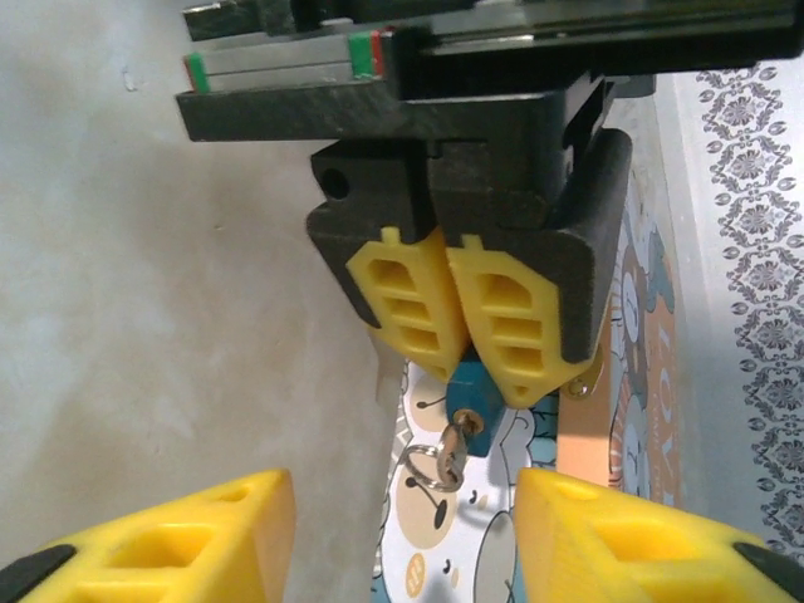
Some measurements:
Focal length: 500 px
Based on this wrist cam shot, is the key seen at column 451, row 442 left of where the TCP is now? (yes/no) No.
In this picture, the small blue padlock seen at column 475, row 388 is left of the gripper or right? right
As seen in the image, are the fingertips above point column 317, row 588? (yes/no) Yes.
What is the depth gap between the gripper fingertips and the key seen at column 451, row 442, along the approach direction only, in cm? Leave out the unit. 2.3
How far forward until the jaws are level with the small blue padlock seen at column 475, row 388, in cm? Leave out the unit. 2.7
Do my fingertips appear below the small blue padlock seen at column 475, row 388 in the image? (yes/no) Yes.
